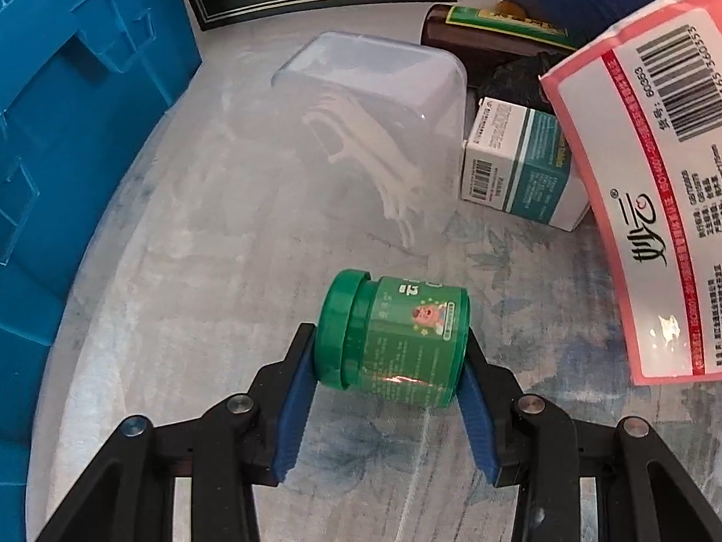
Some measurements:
What's the green screw cap located at x=395, y=338's width? [mm]
=> 40
Tell me which of the brown bottle located at x=477, y=35 and the green screw cap located at x=395, y=338 is more distant from the lens.
=> brown bottle
